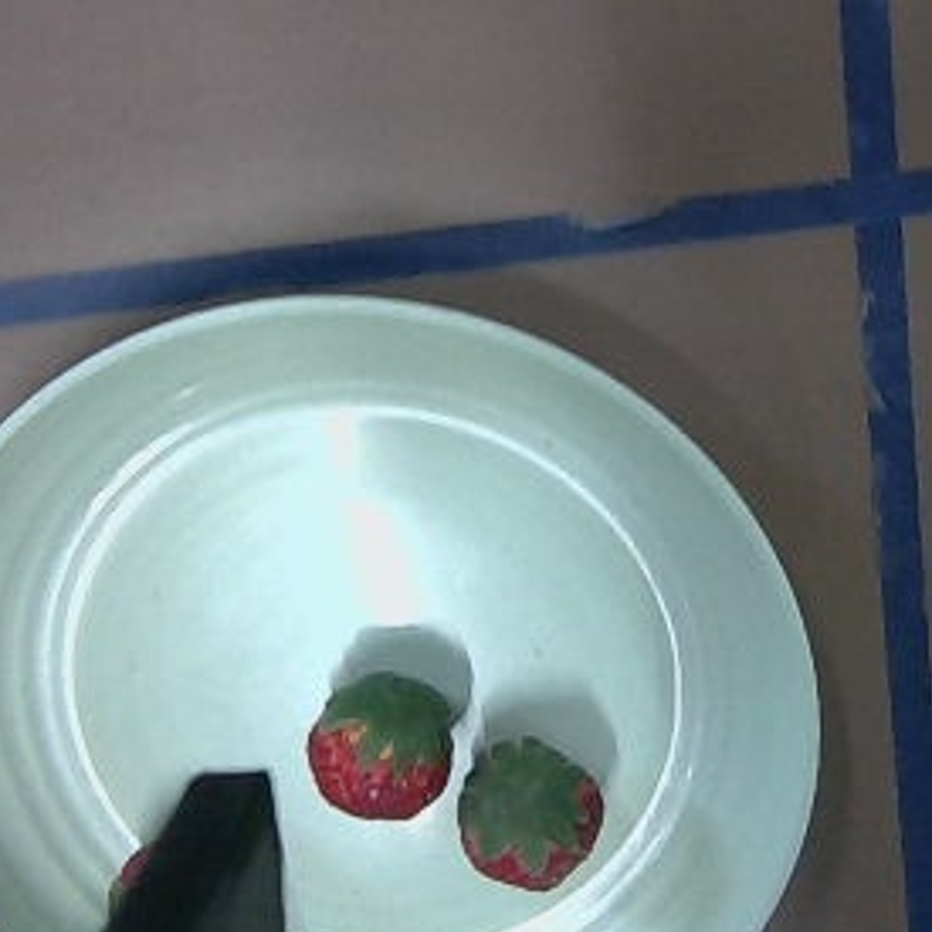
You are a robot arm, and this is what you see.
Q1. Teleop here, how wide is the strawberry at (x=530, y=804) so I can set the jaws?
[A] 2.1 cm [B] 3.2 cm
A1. [B] 3.2 cm

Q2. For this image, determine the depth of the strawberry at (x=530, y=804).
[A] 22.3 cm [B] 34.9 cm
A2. [B] 34.9 cm

